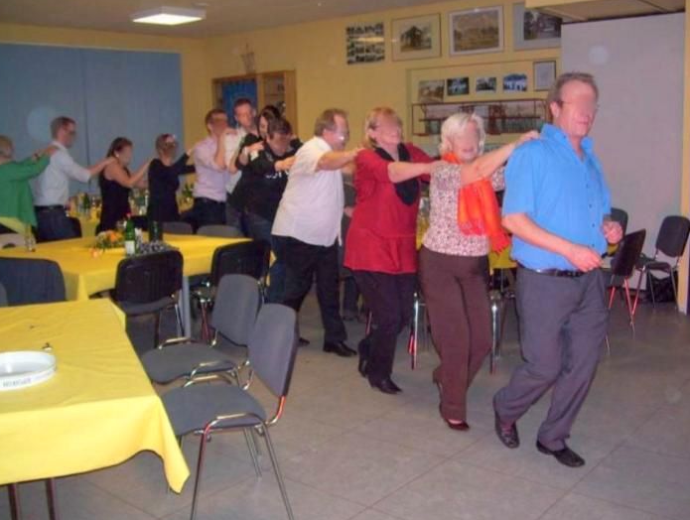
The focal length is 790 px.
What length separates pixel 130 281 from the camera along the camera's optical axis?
14.8ft

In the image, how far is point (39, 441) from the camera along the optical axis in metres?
2.16

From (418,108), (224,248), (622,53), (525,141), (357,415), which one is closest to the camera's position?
(525,141)

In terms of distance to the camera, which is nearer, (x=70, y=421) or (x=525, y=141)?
(x=70, y=421)

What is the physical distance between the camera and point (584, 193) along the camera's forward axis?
3.10m

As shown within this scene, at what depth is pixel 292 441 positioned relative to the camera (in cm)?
368

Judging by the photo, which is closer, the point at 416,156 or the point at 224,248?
the point at 416,156

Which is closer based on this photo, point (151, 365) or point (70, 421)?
point (70, 421)

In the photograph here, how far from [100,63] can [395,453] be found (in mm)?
7929

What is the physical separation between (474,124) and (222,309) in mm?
1446

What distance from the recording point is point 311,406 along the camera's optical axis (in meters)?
4.15

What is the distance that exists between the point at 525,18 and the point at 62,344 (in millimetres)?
6160

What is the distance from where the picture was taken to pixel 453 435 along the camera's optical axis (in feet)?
12.2

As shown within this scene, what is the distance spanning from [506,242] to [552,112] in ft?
2.36

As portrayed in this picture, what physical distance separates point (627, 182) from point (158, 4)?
474 cm

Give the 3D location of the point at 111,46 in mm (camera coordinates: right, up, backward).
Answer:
(-2958, 2713, -10001)

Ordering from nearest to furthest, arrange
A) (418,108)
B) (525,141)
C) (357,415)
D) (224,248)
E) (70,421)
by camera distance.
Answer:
(70,421), (525,141), (357,415), (224,248), (418,108)

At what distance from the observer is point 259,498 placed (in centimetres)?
310

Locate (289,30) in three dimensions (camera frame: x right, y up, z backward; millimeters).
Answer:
(-690, 2853, -9800)

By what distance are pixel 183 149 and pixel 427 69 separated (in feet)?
12.7

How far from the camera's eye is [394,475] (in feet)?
10.7

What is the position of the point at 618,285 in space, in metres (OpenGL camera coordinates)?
(1.81, -0.17, -5.24)

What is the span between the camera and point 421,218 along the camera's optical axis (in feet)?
18.2
